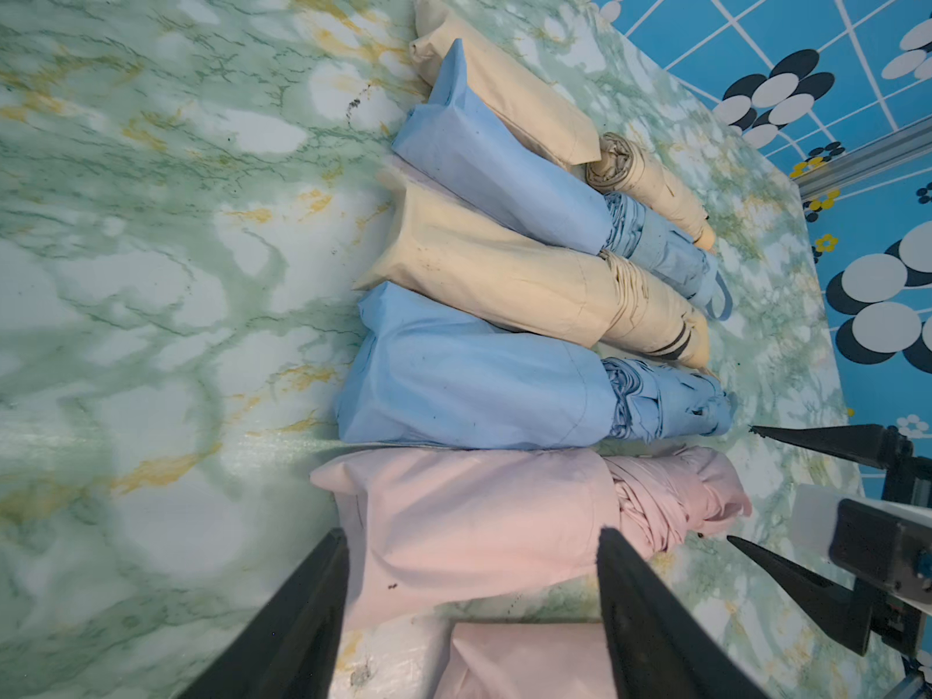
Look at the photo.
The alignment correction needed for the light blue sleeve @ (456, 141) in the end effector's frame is 0.4 centimeters left and 7.7 centimeters up.
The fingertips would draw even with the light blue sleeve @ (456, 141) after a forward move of 18.5 centimeters.
